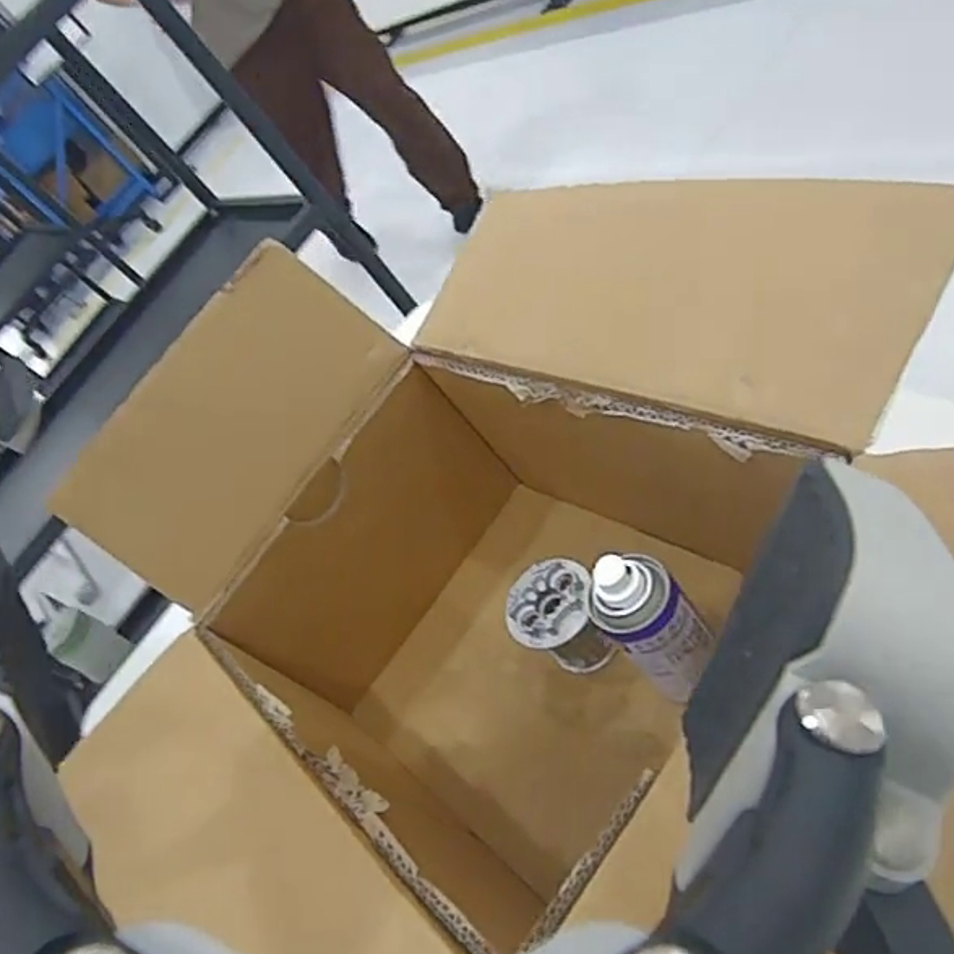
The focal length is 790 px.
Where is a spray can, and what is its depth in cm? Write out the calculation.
Location: (640, 605)
Opposite edges: (623, 648), (682, 591)
Size in pixels = sqrt((682 - 623)**2 + (648 - 591)**2) = 82 px
True size ~ 4.0 cm
Depth = focal length * true size / size in pixels = 790 * 4.0 / 82 = 38.5 cm
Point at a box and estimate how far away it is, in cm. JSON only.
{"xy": [351, 784], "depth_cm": 36.6}
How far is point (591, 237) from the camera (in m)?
0.446
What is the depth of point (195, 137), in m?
4.226
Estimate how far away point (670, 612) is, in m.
0.377
